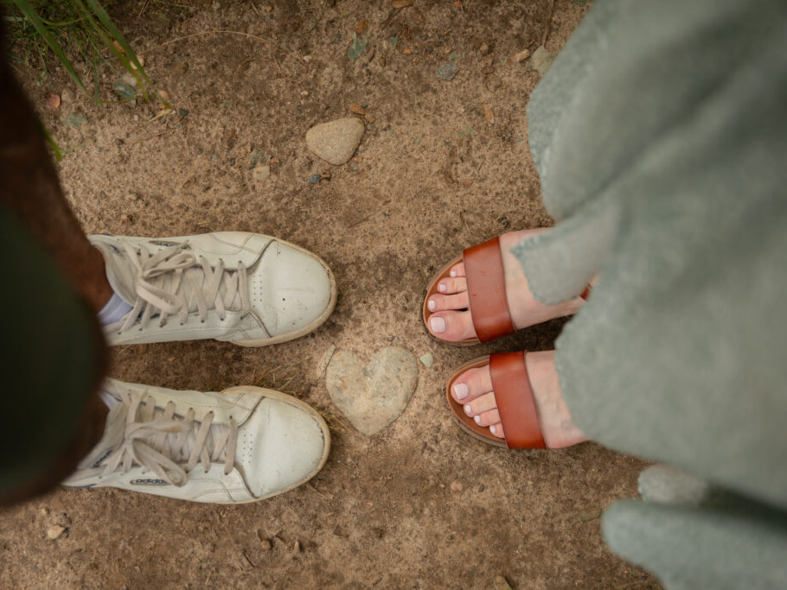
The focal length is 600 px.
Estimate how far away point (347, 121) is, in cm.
65.4
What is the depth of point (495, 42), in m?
0.646
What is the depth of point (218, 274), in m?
0.593
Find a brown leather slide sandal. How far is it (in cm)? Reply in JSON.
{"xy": [481, 293], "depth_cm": 59.0}
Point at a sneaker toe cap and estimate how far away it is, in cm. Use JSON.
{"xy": [279, 447], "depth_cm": 60.2}
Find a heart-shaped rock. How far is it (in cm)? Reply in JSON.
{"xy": [372, 386], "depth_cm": 64.2}
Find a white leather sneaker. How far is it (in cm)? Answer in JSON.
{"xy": [206, 445], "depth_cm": 58.9}
